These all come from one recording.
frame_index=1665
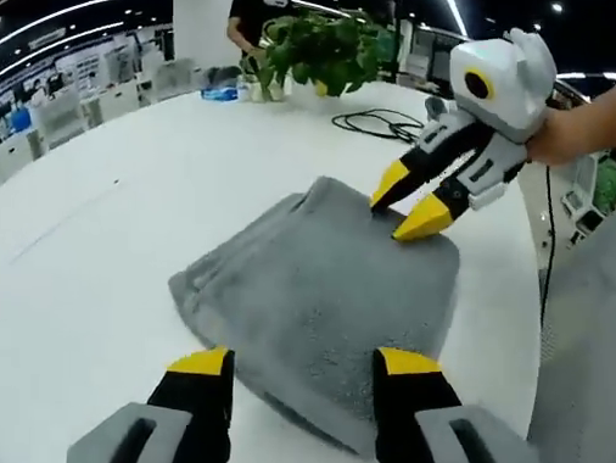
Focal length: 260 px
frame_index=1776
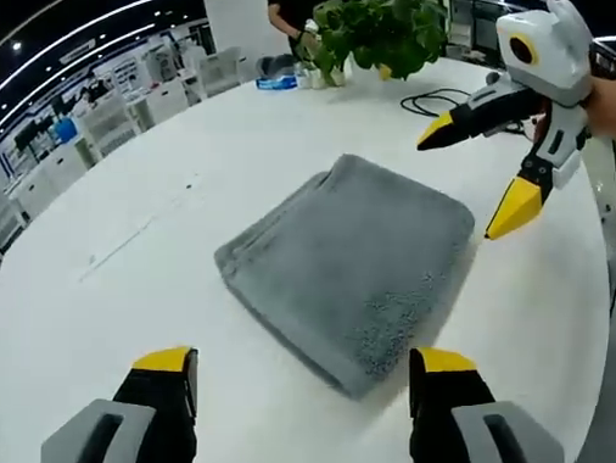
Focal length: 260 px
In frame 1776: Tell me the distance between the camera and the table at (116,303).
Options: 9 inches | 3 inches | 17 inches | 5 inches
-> 9 inches
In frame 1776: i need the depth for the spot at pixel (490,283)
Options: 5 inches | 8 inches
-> 8 inches
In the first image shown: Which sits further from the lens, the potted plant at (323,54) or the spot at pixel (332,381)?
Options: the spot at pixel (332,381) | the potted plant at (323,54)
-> the potted plant at (323,54)
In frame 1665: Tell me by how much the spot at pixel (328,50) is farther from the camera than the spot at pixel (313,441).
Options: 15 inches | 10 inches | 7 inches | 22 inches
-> 15 inches
